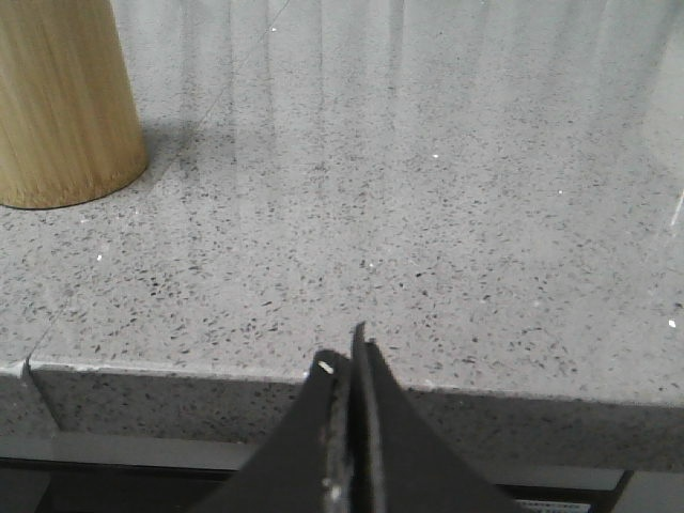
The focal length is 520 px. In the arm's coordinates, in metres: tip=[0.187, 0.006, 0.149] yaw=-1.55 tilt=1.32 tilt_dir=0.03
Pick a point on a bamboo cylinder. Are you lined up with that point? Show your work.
Bamboo cylinder: pixel (72, 149)
Going straight down, the gripper lands at: (357, 495)
Error right in the picture ≈ -0.127 m
Error up in the picture ≈ 0.149 m
Picture right, in the arm's axes = (cos(yaw), sin(yaw)) = (cos(-1.55), sin(-1.55)) = (0.021, -1.000)
Picture up, in the arm's axes = (-sin(yaw), cos(yaw)) = (1.000, 0.021)
Move = error right × picture right + error up × picture up = -0.127 × (0.021, -1.000) + 0.149 × (1.000, 0.021) = (0.146, 0.130) m
Target = tip + move = (0.187, 0.006) + (0.146, 0.130) = (0.333, 0.136) m
Distance to move = √(0.146² + 0.130²) = 0.195 m
Lined up (within 0.02 m)? 0.195 ≥ 0.02, so no
